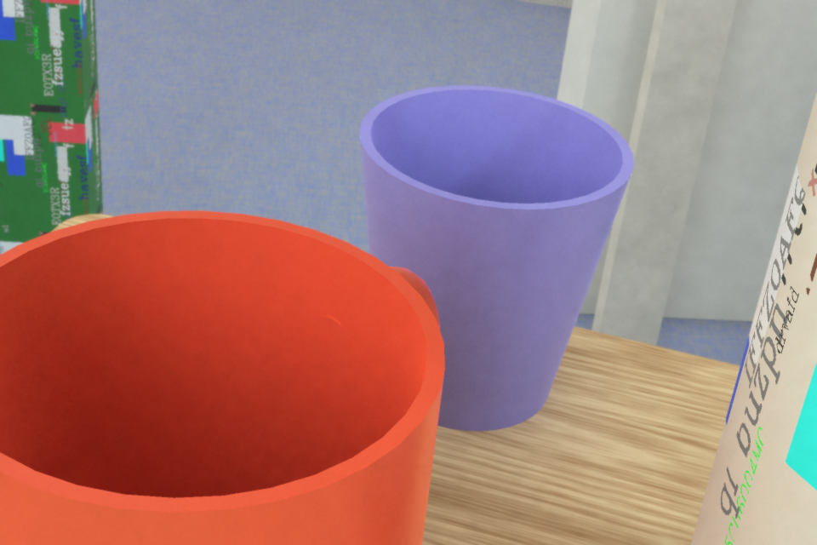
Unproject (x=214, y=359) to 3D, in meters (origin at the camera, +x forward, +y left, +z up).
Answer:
(0.271, 0.041, -0.018)

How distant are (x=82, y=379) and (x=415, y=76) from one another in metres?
2.624

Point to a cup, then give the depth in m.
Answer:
[492,249], 0.328 m

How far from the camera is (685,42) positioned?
1.722 meters

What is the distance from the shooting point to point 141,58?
2792 millimetres

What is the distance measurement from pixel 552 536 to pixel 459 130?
123 millimetres

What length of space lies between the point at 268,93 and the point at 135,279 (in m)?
2.481

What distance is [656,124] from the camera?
1.785m

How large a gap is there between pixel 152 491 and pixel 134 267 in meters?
0.059

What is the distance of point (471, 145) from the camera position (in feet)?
1.268

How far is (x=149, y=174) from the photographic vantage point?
2347 mm

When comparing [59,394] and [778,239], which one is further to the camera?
[59,394]

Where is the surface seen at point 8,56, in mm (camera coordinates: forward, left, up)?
(1598, 497, 268)

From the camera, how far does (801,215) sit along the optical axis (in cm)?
22.1

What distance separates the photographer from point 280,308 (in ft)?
0.860

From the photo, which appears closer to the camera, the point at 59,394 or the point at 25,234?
the point at 59,394

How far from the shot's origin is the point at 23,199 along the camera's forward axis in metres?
1.704

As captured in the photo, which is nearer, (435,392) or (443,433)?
(435,392)
